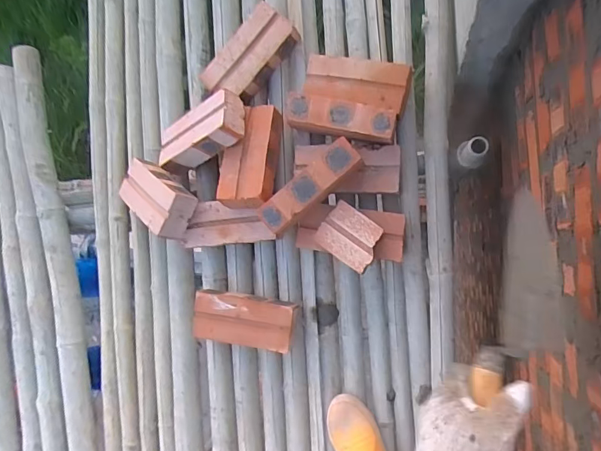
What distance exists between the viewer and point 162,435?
0.989 metres

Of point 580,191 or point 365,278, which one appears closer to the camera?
point 580,191

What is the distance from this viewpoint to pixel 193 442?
983 mm

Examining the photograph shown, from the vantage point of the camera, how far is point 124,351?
1002 mm

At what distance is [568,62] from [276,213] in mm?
481

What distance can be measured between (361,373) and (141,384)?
1.614 ft

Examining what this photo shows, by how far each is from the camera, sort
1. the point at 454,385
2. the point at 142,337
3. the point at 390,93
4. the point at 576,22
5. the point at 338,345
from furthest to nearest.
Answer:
the point at 142,337, the point at 338,345, the point at 390,93, the point at 576,22, the point at 454,385

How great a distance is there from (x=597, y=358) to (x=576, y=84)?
31.9 centimetres

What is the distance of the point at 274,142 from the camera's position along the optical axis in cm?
84.8

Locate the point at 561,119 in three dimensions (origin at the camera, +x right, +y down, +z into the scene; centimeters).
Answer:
(34.2, -13.9, 55.1)

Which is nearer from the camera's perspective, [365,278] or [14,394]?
[365,278]

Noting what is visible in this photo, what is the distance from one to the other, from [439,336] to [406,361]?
0.084m

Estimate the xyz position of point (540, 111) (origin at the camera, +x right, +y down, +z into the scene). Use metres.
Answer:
(0.365, -0.173, 0.642)

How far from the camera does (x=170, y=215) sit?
2.757 ft

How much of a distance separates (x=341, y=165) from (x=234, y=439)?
626 mm

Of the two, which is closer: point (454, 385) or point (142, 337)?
point (454, 385)

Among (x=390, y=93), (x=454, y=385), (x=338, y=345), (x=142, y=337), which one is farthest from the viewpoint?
(x=142, y=337)

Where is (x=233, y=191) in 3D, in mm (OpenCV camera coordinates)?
(-122, -63, 813)

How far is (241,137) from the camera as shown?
0.828m

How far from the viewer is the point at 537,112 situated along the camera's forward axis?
0.652 metres

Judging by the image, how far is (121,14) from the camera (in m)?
0.998

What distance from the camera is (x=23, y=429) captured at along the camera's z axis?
3.412ft

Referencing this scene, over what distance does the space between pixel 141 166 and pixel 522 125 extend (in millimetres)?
736
